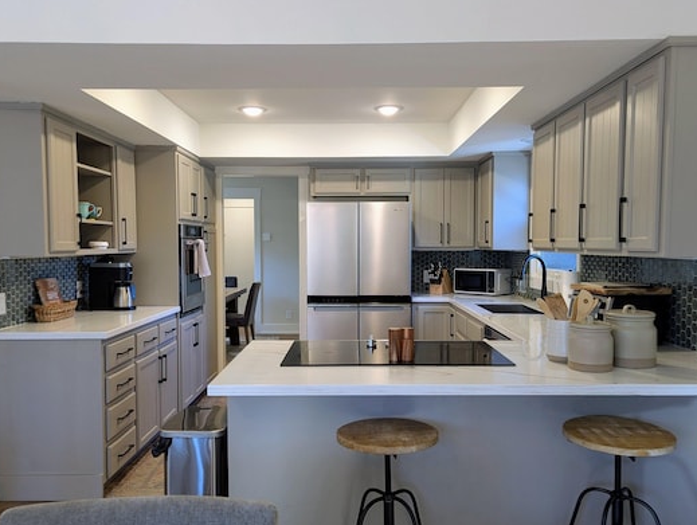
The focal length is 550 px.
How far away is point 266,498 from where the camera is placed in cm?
212

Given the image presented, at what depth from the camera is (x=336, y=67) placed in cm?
233

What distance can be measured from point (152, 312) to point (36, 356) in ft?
3.16

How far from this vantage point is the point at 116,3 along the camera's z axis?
2.02 m

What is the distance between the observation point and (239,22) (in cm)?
203

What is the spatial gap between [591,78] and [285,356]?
6.10 ft

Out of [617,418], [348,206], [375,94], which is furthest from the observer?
[348,206]

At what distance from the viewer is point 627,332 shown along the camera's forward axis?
209 cm

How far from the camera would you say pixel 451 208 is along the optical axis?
5.11 m

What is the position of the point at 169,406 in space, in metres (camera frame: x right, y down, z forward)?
(-1.32, 1.06, 4.00)

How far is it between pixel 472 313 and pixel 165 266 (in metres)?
2.34

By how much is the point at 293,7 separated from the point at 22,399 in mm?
2488

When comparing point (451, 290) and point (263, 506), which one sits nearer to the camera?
point (263, 506)

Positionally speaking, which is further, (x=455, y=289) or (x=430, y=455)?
(x=455, y=289)

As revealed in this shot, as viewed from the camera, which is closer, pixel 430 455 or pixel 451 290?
pixel 430 455

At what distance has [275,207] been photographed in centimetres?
801

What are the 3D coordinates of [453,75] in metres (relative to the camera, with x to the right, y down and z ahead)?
(0.47, -0.84, 2.47)

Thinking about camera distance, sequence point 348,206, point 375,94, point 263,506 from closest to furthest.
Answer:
point 263,506
point 375,94
point 348,206

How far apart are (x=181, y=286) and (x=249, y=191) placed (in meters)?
3.99

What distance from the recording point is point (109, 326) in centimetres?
316

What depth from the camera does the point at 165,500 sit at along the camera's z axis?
1.08 meters

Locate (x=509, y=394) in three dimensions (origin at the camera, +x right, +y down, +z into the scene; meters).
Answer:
(0.56, 0.45, 1.87)

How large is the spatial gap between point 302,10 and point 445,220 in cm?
331
